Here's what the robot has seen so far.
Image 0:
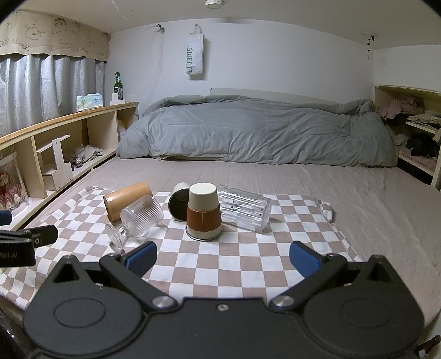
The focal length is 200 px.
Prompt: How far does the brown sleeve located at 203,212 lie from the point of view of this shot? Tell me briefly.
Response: The depth is 0.408m.

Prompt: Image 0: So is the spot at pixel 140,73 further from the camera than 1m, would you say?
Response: yes

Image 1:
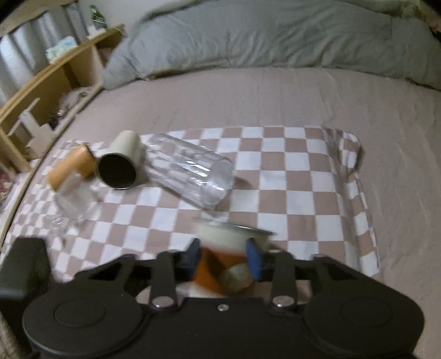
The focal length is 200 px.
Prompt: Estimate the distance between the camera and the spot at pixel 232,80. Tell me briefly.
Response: Close to 0.698m.

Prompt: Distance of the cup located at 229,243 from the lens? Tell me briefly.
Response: It's about 0.141m away.

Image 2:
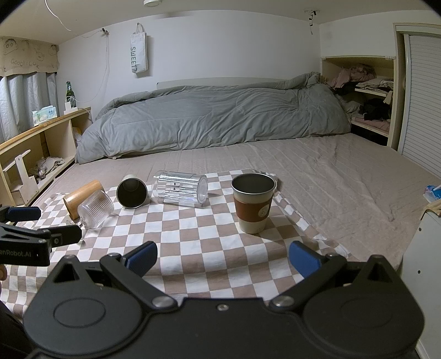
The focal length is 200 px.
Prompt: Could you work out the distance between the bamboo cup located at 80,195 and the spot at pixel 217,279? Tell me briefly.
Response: It comes to 0.425m.

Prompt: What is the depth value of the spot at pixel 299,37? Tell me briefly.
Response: 1.298m from the camera.

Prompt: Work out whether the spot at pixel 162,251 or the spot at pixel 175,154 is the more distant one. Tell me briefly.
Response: The more distant is the spot at pixel 175,154.

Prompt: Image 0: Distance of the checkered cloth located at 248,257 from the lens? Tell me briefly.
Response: The camera is 0.384m from the checkered cloth located at 248,257.

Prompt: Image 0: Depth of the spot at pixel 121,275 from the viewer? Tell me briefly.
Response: Looks like 0.069m.

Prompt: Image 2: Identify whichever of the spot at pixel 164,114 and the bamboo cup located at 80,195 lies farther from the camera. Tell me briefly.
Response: I think the spot at pixel 164,114.

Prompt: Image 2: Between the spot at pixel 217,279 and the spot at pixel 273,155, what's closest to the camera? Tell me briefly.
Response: the spot at pixel 217,279

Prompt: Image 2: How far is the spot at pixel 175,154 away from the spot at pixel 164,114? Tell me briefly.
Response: The distance is about 0.288m.

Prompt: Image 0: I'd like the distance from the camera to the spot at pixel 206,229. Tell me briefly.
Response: 0.420m or so.

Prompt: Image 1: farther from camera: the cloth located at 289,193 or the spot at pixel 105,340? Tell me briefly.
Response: The farther one is the cloth located at 289,193.

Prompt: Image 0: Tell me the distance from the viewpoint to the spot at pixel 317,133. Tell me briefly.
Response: Approximately 1.168m.

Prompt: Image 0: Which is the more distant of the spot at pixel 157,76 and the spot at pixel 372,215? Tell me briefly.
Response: Probably the spot at pixel 157,76.

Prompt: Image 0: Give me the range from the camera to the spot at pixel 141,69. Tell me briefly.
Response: Around 1.277m.

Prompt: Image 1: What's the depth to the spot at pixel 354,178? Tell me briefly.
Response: 0.365m.

